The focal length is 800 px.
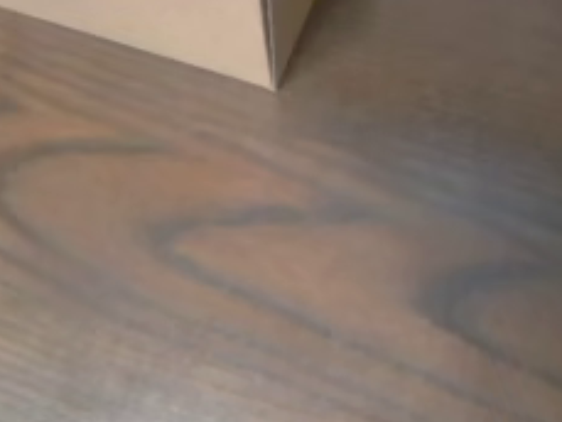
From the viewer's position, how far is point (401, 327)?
0.381 metres

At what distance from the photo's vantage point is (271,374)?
1.234 feet

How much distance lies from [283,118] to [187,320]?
0.114 metres

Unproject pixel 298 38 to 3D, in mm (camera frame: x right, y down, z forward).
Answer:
(7, -89, 430)

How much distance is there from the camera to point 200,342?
382 mm

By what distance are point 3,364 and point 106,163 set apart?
11.6 centimetres

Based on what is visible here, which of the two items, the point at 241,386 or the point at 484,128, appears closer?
the point at 241,386

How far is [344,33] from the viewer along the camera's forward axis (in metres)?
0.429

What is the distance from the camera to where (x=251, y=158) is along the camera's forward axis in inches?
16.13

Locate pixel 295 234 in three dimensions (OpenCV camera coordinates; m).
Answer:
(0.006, 0.012, 0.397)

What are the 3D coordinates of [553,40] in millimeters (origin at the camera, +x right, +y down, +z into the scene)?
(132, -83, 424)

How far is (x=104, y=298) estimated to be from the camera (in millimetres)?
389

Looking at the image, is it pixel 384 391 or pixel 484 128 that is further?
pixel 484 128

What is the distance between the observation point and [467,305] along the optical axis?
38.4 cm

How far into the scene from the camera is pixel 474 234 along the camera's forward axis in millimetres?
394

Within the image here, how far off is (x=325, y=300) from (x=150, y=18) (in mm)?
159

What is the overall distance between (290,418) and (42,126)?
0.658ft

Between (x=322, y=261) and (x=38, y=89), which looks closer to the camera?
(x=322, y=261)

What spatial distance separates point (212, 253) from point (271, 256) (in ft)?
0.095

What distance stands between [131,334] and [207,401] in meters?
0.050

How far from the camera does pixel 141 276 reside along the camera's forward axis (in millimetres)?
393
